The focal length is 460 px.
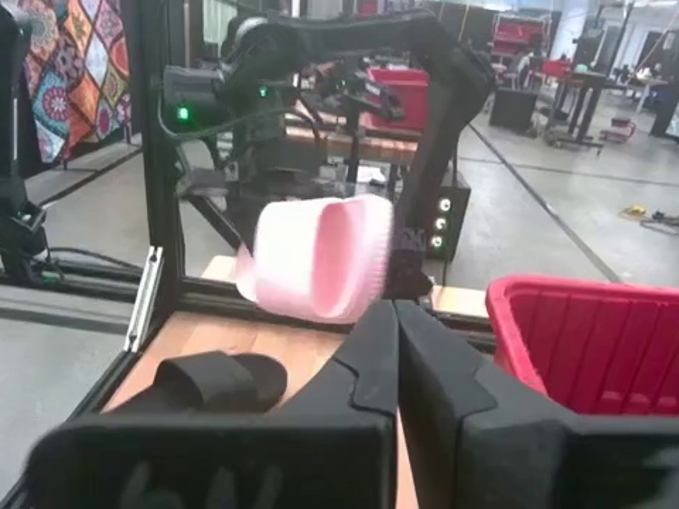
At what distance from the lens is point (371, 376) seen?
6.9 cm

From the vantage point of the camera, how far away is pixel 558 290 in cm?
50.1

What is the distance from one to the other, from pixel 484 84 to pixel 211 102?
321 mm

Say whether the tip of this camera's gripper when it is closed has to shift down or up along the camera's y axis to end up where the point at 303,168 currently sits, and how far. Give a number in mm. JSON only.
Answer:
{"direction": "up", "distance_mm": 111}

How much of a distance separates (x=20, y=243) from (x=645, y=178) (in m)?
5.85

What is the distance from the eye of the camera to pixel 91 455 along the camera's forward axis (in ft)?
0.11

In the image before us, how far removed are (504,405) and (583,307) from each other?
1.662 feet

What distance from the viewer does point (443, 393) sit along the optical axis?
2.53 inches

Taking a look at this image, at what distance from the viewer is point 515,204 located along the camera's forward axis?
3975mm

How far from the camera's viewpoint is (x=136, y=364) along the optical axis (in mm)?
623

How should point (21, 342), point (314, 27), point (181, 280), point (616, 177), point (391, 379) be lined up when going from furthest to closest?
point (616, 177) → point (21, 342) → point (181, 280) → point (314, 27) → point (391, 379)

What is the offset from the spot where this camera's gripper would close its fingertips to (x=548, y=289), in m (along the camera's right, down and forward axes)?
(0.219, 0.020, 0.392)

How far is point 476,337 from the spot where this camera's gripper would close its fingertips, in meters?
0.66

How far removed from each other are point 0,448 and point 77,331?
60.3 centimetres

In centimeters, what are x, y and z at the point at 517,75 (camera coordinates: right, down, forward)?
(207.4, -209.0, 527.0)

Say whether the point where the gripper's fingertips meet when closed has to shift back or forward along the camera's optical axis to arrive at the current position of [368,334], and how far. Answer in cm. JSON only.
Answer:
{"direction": "back", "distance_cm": 2.4}

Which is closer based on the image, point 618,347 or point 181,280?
point 618,347

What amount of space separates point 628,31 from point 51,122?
5630 mm

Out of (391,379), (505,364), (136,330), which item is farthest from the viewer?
(136,330)

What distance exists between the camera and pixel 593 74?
5.11 meters

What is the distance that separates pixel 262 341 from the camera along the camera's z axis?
2.259ft

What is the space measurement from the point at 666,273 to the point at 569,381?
3.24 m

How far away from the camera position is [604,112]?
214.86 inches

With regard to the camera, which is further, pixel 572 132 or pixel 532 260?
pixel 572 132

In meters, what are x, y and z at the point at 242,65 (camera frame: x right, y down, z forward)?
(-0.099, -0.194, 0.469)

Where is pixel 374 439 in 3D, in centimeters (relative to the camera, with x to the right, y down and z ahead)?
(0.3, 1.4, 3.5)

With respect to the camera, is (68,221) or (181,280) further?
(68,221)
